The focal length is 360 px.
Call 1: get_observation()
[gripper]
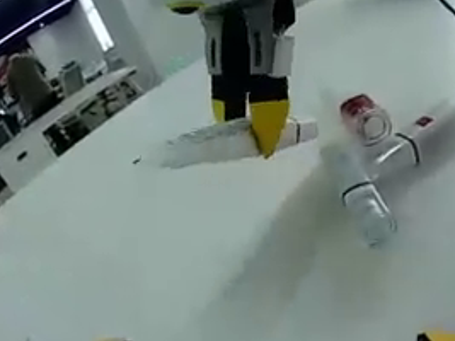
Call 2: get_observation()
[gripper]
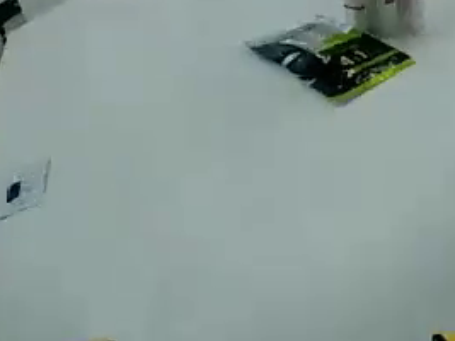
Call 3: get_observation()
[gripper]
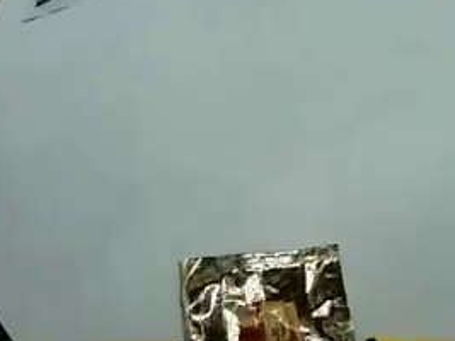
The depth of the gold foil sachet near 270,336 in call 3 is 11.5 cm.
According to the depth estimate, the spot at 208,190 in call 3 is 14.9 cm from the camera.
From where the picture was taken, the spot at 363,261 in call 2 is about 19.9 cm away.
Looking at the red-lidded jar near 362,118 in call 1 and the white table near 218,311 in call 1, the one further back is the red-lidded jar.
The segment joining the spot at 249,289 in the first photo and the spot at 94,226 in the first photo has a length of 31.8 cm.
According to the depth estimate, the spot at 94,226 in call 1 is 50.7 cm from the camera.
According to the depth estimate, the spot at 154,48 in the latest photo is 20.1 cm from the camera.
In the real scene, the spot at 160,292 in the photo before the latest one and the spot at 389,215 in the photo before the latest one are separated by 15.5 cm, point to point.
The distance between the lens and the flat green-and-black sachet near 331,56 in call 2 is 34.5 cm.
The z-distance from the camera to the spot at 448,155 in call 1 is 28.5 cm.
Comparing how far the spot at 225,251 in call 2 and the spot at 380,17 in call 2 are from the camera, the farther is the spot at 380,17 in call 2.
